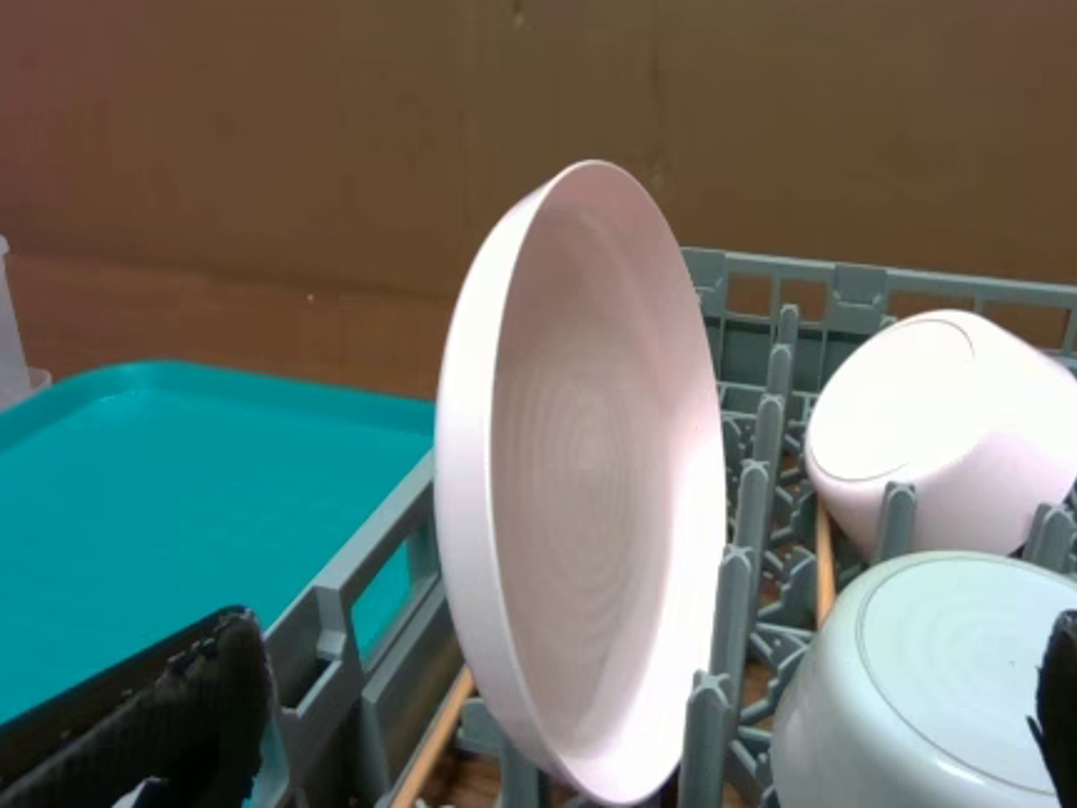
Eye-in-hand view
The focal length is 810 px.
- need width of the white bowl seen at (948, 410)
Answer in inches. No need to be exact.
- 4 inches
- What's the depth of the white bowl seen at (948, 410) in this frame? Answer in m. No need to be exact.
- 0.31 metres
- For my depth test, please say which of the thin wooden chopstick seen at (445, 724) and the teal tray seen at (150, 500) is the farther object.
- the teal tray
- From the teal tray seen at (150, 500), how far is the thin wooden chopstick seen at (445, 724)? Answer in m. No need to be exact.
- 0.24 metres
